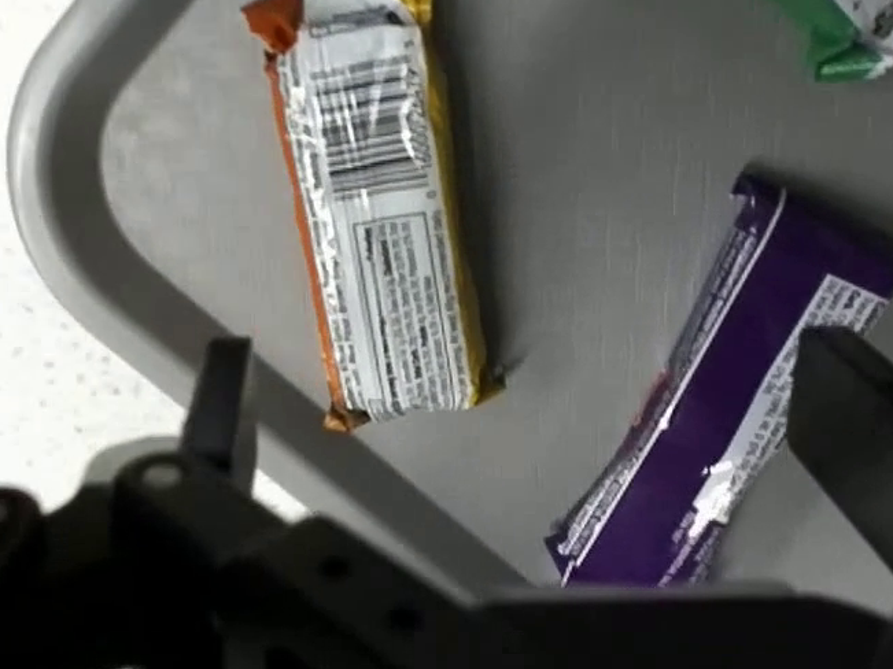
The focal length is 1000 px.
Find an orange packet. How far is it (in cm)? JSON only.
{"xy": [382, 202], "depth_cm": 24.2}
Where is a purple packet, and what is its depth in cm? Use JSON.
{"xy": [711, 395], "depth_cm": 26.0}
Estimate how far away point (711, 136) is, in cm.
25.7
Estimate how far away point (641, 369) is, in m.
0.28
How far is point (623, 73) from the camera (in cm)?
25.3
